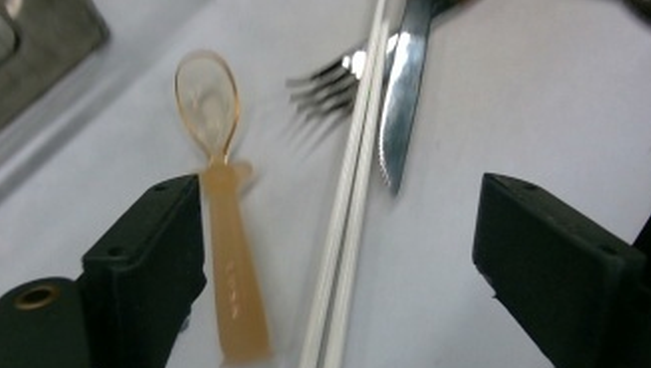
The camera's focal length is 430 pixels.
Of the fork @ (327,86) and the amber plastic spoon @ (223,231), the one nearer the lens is the amber plastic spoon.
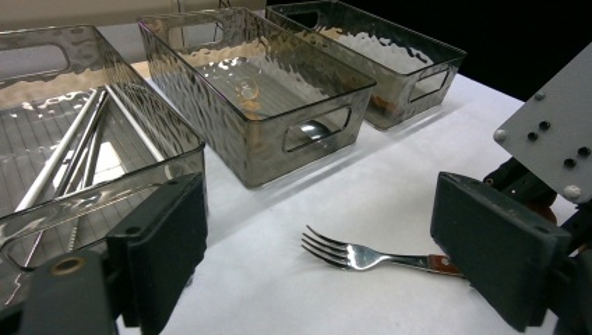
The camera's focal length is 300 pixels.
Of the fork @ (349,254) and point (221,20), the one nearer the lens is the fork @ (349,254).
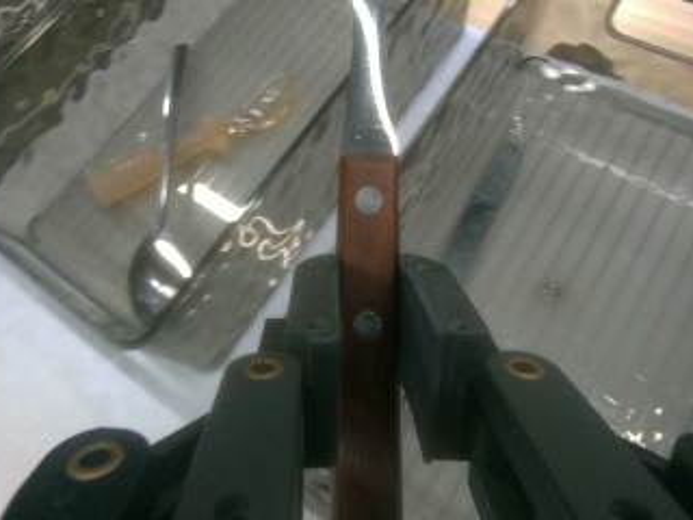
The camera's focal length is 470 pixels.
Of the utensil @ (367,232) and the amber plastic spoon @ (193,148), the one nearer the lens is the utensil.
